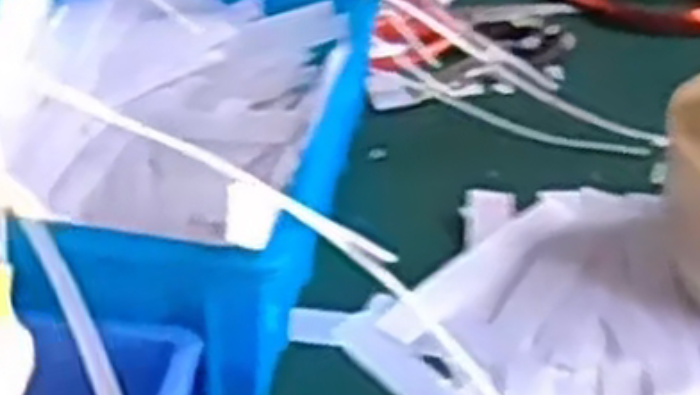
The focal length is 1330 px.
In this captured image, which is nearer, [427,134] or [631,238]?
[631,238]

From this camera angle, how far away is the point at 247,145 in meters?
0.57

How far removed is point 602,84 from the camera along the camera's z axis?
0.78 meters

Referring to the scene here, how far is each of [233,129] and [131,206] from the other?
0.06 meters

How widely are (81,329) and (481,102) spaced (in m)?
0.37

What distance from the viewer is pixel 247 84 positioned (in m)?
0.64

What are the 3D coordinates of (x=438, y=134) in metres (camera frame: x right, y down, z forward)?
(0.048, -0.034, 0.721)

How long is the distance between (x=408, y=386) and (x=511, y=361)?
0.05 m

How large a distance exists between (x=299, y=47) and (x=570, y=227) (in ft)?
0.54

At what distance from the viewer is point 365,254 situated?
512 millimetres

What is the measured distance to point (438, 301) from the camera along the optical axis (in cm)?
59.8

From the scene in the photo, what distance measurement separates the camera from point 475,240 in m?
0.63

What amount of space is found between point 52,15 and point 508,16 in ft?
0.91

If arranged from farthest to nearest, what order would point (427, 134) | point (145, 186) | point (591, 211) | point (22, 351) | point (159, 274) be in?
point (427, 134), point (591, 211), point (145, 186), point (159, 274), point (22, 351)

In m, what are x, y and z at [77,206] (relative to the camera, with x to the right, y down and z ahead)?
(-0.119, 0.004, 0.592)

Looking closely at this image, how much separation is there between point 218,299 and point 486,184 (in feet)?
0.70

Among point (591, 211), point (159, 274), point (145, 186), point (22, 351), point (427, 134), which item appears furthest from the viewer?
point (427, 134)

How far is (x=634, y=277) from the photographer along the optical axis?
2.000 feet

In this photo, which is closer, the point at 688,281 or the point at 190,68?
the point at 688,281

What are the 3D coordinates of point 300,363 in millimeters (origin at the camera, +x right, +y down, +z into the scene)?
(-21, 71, 569)

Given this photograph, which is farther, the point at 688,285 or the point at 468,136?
the point at 468,136

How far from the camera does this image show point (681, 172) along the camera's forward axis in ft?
1.84

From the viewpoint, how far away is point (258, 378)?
53.4 cm
